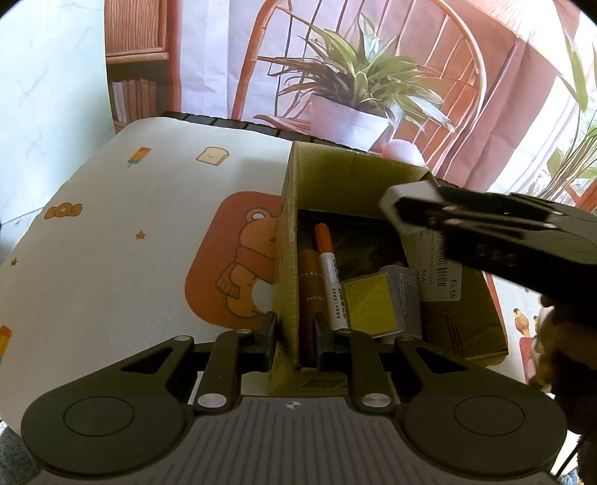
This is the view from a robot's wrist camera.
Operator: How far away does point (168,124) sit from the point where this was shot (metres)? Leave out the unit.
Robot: 0.425
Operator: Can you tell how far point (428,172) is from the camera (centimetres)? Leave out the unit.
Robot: 26.7
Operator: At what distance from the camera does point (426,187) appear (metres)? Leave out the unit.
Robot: 0.191
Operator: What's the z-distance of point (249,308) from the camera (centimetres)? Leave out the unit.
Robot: 24.7
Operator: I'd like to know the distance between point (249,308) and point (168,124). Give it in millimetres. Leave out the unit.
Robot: 378
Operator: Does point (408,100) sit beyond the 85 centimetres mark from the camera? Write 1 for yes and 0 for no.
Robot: 0
